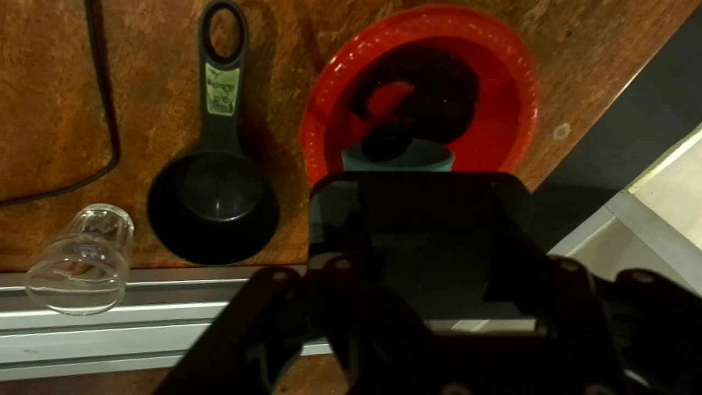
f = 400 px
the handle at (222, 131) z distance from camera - 22 centimeters
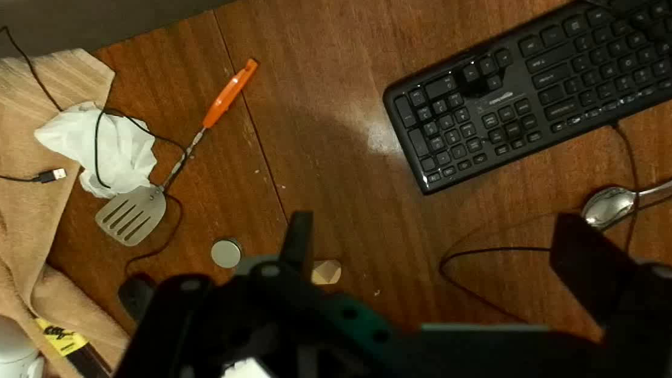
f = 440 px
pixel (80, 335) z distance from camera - 70 centimeters
